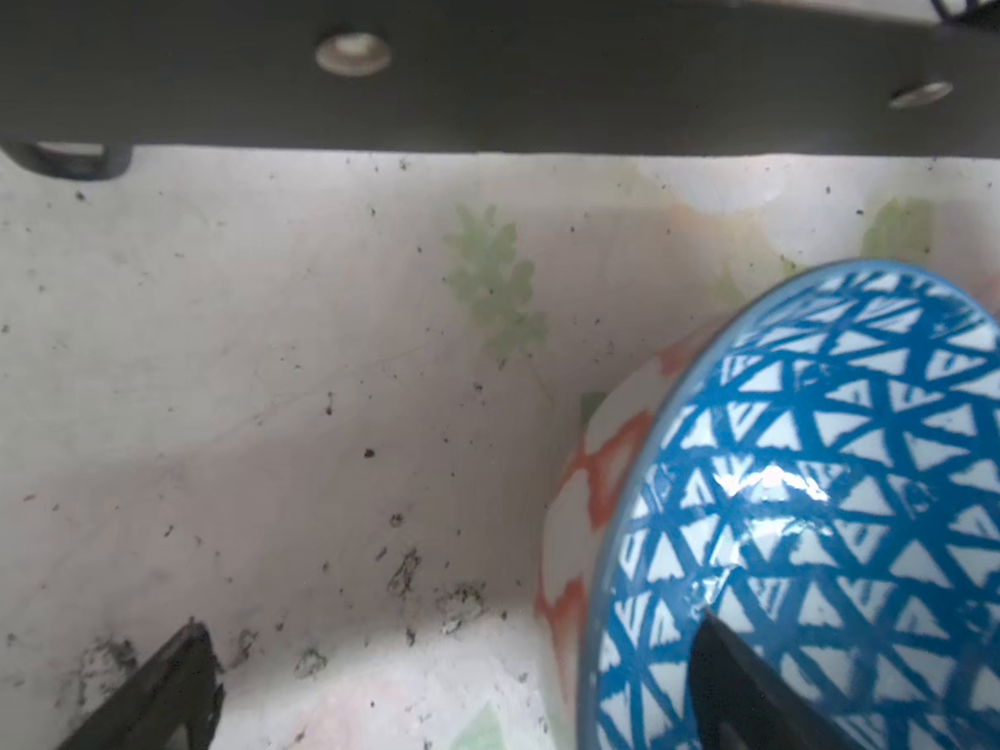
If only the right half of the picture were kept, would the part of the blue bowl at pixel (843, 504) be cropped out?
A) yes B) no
B
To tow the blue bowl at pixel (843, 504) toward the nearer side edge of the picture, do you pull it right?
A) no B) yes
B
